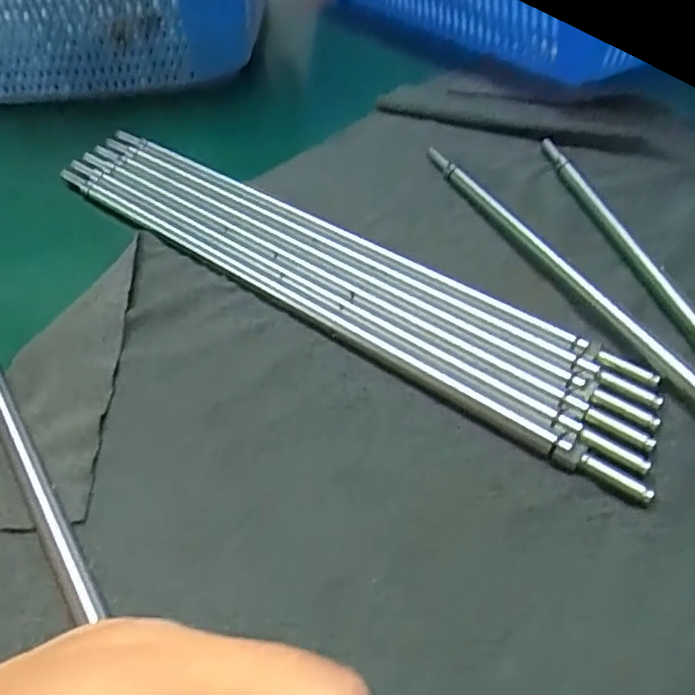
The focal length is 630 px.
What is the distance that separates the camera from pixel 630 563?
156 millimetres

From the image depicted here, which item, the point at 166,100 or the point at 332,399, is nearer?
the point at 332,399

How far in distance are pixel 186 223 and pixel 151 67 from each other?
14.4 cm

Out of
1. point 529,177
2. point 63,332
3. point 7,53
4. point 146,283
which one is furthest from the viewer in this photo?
point 7,53

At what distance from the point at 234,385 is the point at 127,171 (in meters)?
0.14

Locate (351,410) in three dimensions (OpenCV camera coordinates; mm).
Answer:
(1, 20, 196)

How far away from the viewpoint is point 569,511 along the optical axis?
167 millimetres

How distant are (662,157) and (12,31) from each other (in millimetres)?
325

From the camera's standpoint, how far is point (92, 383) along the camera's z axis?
0.677ft

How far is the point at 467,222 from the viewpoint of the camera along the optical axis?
263 millimetres

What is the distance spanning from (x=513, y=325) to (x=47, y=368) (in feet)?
0.51

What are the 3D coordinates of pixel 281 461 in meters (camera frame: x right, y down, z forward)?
(-0.019, 0.034, 0.184)

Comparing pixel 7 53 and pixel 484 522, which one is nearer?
pixel 484 522

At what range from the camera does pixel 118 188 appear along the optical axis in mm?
282

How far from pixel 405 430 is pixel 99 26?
10.63 inches

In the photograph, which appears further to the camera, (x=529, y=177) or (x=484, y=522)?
(x=529, y=177)

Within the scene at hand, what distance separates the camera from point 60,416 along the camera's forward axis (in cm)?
19.7

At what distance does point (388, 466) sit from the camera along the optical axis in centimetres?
18.1

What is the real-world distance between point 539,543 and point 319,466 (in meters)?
0.06

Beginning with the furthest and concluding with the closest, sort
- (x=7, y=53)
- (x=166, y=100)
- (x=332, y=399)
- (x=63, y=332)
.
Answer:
(x=166, y=100) → (x=7, y=53) → (x=63, y=332) → (x=332, y=399)

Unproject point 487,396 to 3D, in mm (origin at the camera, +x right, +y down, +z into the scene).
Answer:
(42, 15, 190)

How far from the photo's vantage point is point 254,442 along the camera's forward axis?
0.19 metres

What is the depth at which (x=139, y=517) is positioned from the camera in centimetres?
17.0
